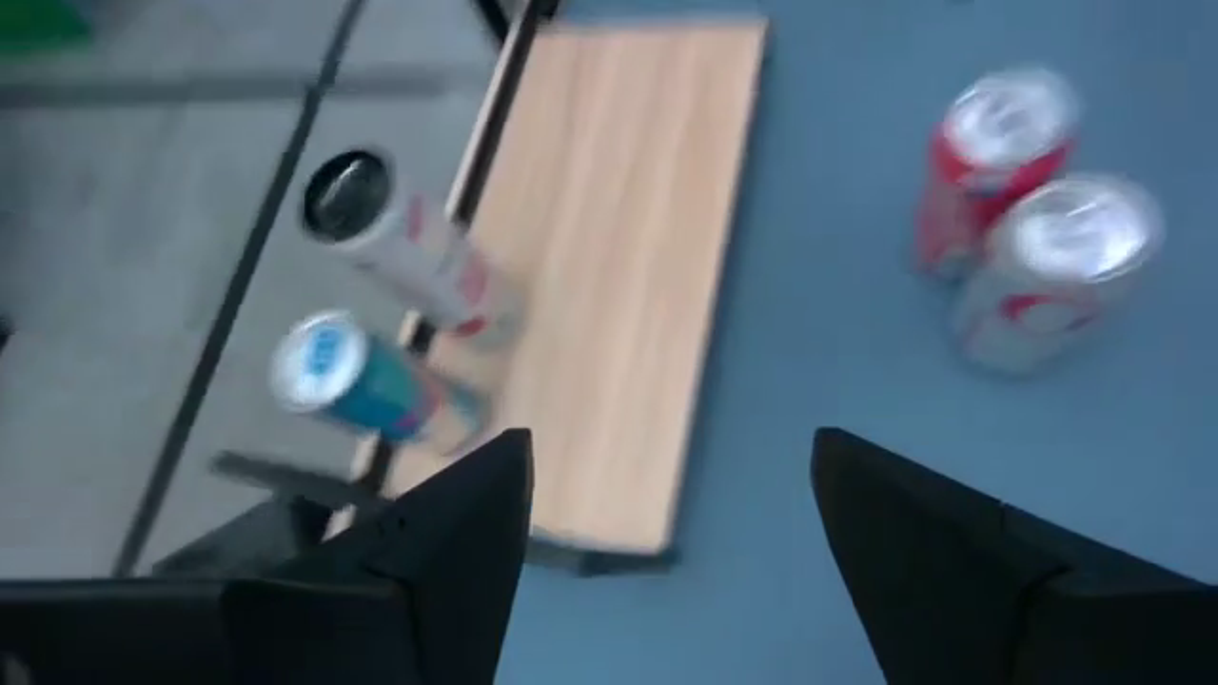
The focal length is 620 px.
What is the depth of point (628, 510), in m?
0.374
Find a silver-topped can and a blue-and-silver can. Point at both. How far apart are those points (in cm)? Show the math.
Silver-topped can: pixel (370, 217), depth ≈ 30.3 cm
Blue-and-silver can: pixel (349, 379), depth ≈ 30.0 cm
Gap in the image plane ≈ 8.0 cm
Depth gap = 30.3 − 30.0 = 0.3 cm
Distance = √(gap in the image plane² + depth gap²) = √(8.0² + 0.3²) = 8.0 cm
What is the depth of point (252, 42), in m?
2.285
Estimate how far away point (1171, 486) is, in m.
0.337
